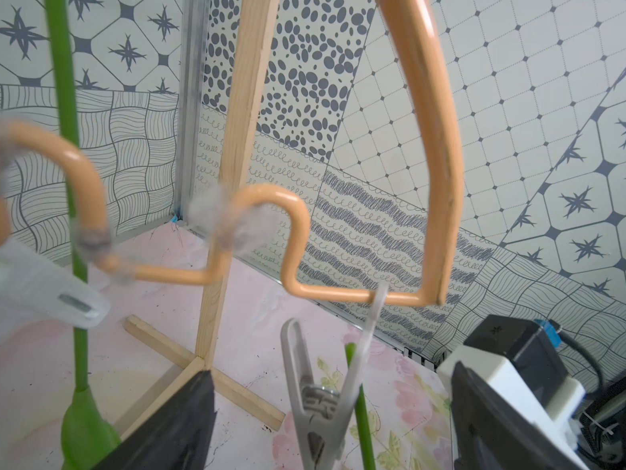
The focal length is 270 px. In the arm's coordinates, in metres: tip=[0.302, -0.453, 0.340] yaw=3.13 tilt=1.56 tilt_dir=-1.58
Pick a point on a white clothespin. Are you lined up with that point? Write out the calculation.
White clothespin: pixel (324, 443)
Going straight down, the gripper lands at: (323, 413)
Gap right in the picture: about 0.003 m
Gap up in the picture: about -0.006 m
Picture right, in the arm's axes = (cos(yaw), sin(yaw)) = (cos(3.13), sin(3.13)) = (-1.000, 0.012)
Picture up, in the arm's axes = (-sin(yaw), cos(yaw)) = (-0.012, -1.000)
Move = gap right * picture right + gap up * picture up = 0.003 * (-1.000, 0.012) + (-0.006) * (-0.012, -1.000) = (-0.003, 0.006) m
Goal = tip + move = (0.302, -0.453) + (-0.003, 0.006) = (0.299, -0.447) m
Distance to move = sqrt((-0.003)^2 + 0.006^2) = 0.007 m
Lined up (within 0.02 m)? 0.007 < 0.02, so yes
